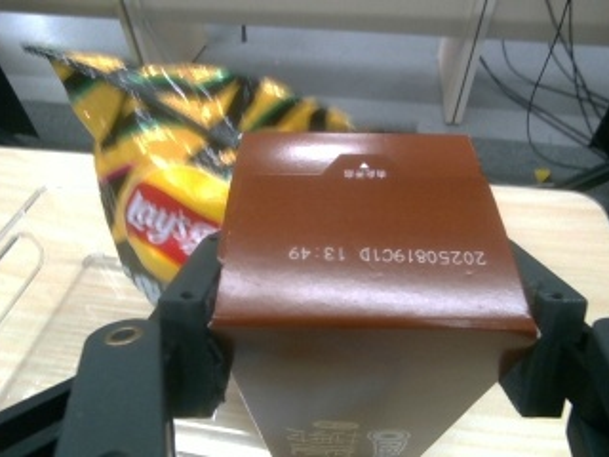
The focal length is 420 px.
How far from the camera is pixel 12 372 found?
28.2 cm

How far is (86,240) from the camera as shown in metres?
0.359

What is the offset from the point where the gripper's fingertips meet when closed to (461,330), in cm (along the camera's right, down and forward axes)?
(1.2, 0.9, -5.0)

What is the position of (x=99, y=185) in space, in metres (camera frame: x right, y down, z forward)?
(-0.088, -0.019, 0.181)

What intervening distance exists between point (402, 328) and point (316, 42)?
2141 mm

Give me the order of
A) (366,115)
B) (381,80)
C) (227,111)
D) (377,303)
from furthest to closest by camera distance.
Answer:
1. (381,80)
2. (366,115)
3. (227,111)
4. (377,303)

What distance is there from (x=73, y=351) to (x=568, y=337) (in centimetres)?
31.0

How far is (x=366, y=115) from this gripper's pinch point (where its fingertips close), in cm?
156.0

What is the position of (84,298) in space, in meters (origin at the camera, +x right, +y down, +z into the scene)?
(-0.167, 0.053, 0.319)

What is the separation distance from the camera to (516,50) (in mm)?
1852

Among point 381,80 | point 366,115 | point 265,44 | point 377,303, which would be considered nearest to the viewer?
point 377,303

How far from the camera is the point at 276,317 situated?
6.3cm

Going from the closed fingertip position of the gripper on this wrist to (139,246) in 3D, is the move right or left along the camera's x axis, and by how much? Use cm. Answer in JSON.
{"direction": "left", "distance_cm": 7.6}

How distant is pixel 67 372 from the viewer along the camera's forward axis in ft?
0.920

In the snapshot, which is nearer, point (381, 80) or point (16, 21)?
point (381, 80)

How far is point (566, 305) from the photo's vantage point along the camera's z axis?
0.066m

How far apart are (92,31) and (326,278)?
8.149 ft

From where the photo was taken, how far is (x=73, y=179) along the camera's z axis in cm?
41.3

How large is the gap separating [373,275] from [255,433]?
22.2cm

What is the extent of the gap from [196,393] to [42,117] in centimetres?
189.7

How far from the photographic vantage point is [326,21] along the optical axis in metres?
1.349

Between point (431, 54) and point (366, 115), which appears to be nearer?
point (366, 115)

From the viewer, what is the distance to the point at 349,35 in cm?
204.6

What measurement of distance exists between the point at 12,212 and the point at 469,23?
4.397 ft

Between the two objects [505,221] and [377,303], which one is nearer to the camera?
[377,303]

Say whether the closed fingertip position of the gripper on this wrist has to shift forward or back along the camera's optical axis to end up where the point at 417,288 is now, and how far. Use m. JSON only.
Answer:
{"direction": "back", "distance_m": 0.047}

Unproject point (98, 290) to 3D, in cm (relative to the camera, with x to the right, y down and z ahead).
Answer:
(-15.9, 4.8, 32.3)
